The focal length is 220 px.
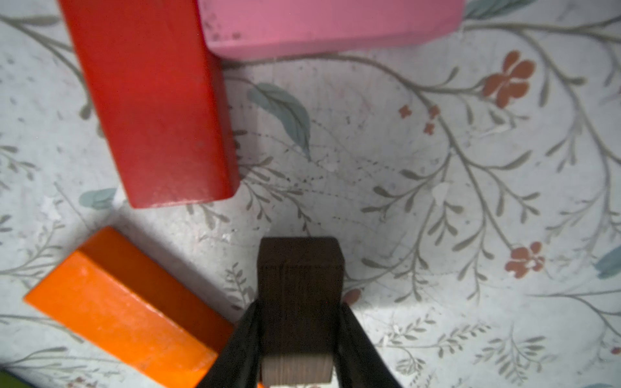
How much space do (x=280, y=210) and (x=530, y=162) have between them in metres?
0.096

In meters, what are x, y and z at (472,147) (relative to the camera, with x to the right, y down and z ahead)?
(0.061, -0.014, 0.078)

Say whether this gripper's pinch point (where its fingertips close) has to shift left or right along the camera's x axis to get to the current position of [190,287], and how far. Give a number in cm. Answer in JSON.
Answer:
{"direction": "left", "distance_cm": 4.6}

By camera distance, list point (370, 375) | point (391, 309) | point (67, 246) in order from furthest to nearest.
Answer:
point (391, 309)
point (67, 246)
point (370, 375)

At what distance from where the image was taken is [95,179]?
2.84 inches

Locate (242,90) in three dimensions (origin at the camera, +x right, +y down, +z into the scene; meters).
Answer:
(-0.018, -0.028, 0.066)

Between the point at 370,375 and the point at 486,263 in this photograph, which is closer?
the point at 370,375

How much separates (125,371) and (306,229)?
10.9cm

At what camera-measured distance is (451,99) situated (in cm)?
7.2

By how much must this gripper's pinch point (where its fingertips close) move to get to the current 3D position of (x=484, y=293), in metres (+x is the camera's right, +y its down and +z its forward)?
(0.086, -0.005, 0.008)

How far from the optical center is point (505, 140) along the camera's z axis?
7.8 cm

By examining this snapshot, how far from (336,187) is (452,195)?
1.81 inches

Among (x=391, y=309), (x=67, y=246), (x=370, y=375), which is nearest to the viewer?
(x=370, y=375)

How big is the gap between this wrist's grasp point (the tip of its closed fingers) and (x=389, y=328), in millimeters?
45

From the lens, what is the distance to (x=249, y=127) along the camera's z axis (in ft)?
0.228

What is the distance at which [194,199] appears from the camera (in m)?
0.062

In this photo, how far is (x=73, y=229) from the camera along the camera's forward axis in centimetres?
7.7

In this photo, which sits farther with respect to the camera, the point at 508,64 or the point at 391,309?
the point at 391,309

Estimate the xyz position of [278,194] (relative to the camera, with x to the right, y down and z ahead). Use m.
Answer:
(-0.008, 0.001, 0.078)

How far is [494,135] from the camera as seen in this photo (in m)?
0.077

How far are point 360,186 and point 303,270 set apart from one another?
0.034 m

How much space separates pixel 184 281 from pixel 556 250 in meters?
0.162

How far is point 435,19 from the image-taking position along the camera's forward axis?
5.1cm

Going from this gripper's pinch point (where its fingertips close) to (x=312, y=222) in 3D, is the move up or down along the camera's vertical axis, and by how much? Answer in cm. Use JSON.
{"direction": "up", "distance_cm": 3.9}

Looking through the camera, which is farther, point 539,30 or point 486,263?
point 486,263

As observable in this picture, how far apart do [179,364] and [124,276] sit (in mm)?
38

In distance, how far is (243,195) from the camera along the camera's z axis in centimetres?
7.7
